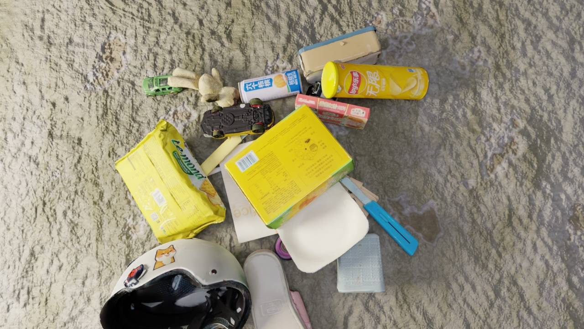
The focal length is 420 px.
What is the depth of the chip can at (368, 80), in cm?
85.6
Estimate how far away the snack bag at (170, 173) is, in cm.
87.2
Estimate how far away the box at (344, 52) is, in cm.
89.1
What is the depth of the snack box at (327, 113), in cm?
88.5
